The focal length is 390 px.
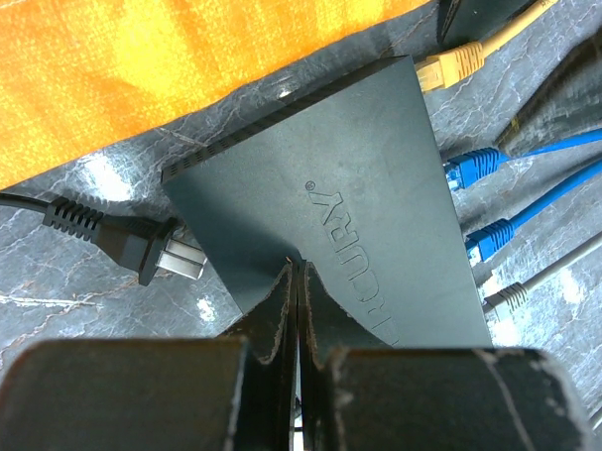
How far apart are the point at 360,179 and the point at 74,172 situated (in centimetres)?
10.5

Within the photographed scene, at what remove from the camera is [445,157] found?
0.611ft

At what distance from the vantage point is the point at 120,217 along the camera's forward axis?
5.61 inches

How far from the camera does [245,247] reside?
143mm

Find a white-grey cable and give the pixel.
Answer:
(505, 299)

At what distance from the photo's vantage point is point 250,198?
0.451 feet

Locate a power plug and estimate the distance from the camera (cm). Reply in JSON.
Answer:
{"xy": [128, 242], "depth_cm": 13.2}

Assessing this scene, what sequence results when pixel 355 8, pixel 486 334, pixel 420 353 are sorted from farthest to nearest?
1. pixel 486 334
2. pixel 355 8
3. pixel 420 353

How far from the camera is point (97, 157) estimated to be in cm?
14.0

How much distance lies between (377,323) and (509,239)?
0.084 meters

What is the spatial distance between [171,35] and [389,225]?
0.341ft

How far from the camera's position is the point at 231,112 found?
0.492 feet

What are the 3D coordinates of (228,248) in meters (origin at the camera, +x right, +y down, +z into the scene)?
(-0.026, 0.008, 0.141)

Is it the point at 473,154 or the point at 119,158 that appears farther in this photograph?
the point at 473,154

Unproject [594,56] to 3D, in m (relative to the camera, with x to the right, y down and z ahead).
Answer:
(0.077, -0.044, 0.100)

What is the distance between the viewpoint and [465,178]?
6.78 inches

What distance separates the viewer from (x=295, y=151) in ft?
0.450

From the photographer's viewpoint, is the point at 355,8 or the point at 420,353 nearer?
the point at 420,353

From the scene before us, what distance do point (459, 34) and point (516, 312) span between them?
0.170 metres
